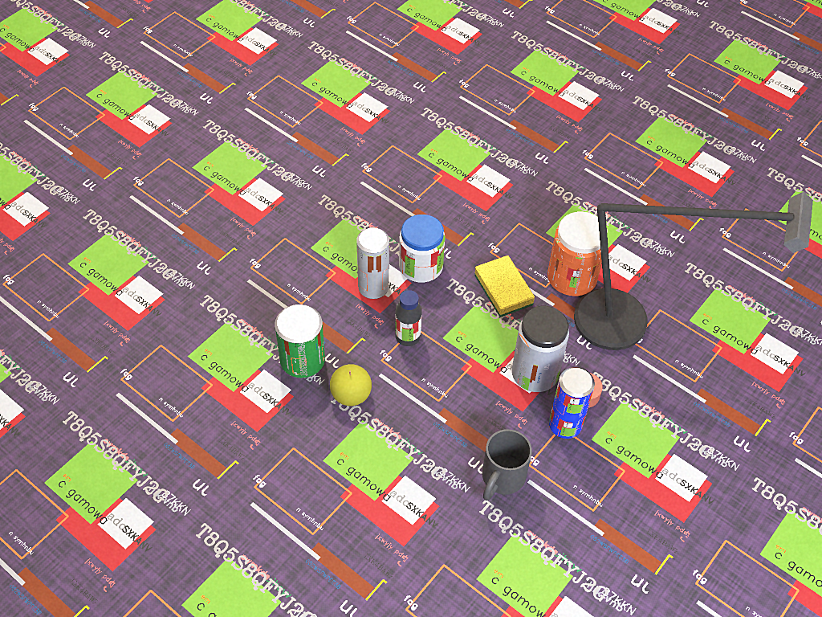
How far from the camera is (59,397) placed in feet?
5.711

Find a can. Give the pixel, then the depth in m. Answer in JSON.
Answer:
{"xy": [300, 341], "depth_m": 1.683}

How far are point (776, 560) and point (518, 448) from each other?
0.410m

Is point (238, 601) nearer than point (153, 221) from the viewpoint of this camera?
Yes

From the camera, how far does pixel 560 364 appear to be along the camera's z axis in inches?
67.75

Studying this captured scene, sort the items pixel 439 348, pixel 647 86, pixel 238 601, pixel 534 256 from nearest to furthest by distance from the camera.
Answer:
pixel 238 601 < pixel 439 348 < pixel 534 256 < pixel 647 86

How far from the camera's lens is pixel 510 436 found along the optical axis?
164.2 cm

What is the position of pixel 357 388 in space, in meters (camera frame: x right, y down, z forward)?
(-0.083, 0.125, 1.699)

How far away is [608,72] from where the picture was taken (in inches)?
86.95

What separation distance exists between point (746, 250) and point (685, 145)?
266mm

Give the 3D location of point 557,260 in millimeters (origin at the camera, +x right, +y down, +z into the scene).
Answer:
(246, -80, 1825)

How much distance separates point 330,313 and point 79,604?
2.001ft

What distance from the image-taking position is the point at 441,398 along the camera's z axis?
5.750 feet

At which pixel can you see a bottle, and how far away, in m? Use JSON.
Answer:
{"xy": [408, 319], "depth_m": 1.749}

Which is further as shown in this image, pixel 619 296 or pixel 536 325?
pixel 619 296

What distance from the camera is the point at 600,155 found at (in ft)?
6.803

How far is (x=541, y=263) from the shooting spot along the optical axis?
191.9 cm

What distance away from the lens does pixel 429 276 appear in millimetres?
1872

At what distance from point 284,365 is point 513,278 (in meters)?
0.421
